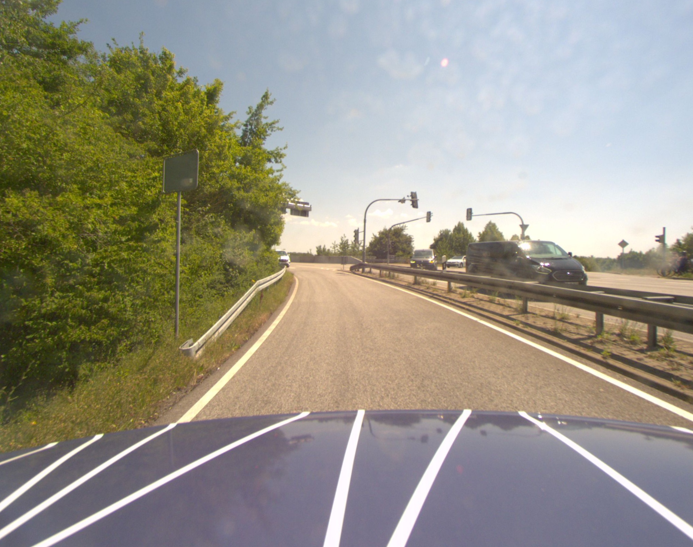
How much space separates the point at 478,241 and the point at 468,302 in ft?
205

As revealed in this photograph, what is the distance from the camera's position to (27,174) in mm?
4428

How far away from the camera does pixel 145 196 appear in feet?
17.8

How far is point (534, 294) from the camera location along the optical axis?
19.6 ft

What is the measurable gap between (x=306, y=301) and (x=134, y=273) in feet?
22.4

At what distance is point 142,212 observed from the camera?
570 cm

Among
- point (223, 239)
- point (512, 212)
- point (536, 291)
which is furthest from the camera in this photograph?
point (512, 212)

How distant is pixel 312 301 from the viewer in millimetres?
11160

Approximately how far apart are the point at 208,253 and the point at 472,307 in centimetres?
755

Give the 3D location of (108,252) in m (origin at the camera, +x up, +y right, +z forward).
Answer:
(0.31, -3.43, 4.71)

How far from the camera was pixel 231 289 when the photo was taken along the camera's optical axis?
11.4 metres

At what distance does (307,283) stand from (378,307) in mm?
8862

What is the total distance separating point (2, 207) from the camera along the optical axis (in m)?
3.97

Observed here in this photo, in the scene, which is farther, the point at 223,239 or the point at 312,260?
the point at 312,260

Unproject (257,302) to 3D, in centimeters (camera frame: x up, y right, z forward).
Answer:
(-75, -235, 856)

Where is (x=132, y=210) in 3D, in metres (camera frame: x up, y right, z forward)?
(1.15, -3.90, 5.88)

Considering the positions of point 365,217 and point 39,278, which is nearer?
point 39,278

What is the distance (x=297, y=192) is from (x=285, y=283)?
482 cm

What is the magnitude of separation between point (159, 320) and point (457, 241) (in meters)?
55.5

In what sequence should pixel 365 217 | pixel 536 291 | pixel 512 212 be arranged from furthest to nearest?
pixel 512 212, pixel 365 217, pixel 536 291

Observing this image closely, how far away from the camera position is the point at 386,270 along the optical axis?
56.8 ft

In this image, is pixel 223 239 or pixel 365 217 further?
pixel 365 217

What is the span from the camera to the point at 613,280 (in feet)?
57.1
